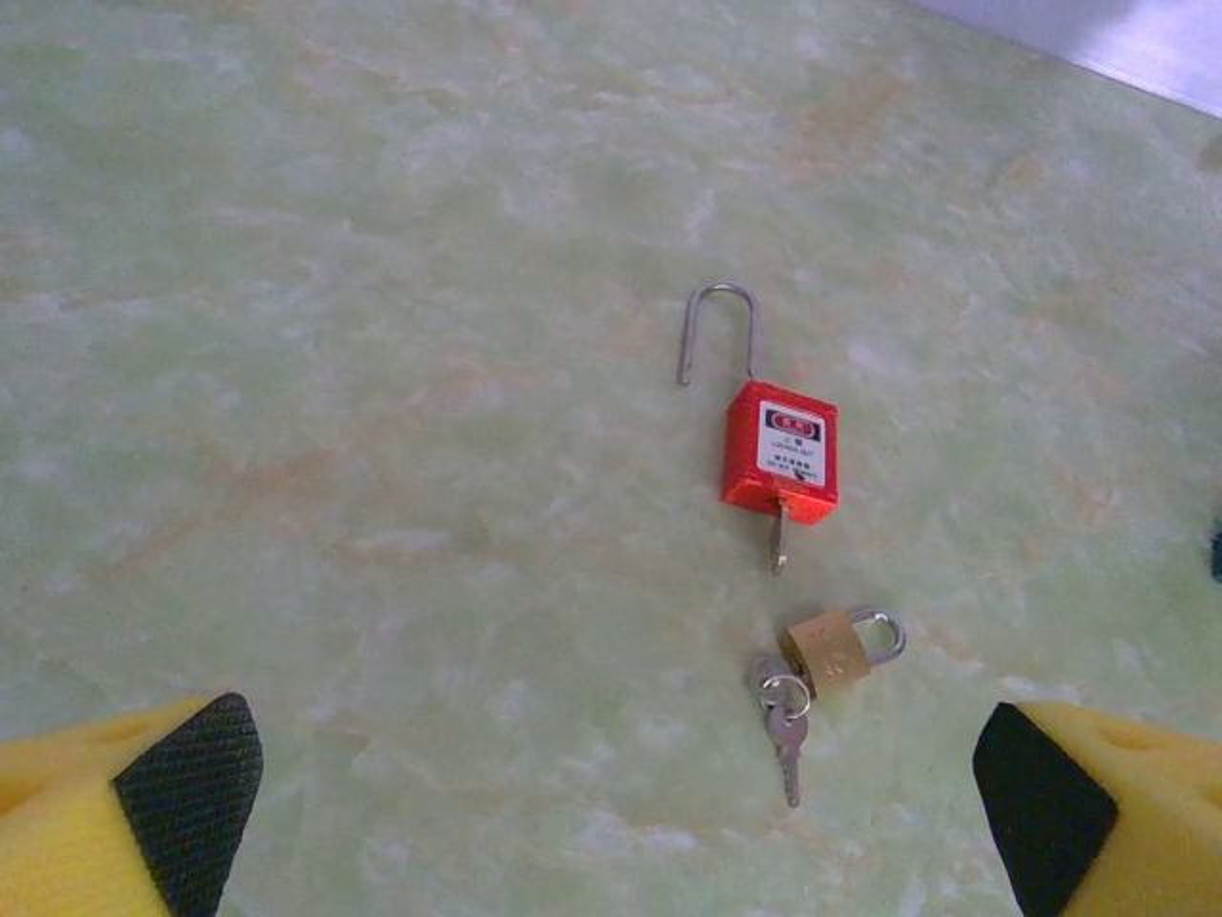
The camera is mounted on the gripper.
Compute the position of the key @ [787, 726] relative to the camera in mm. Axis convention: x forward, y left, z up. (251, -59, -90)
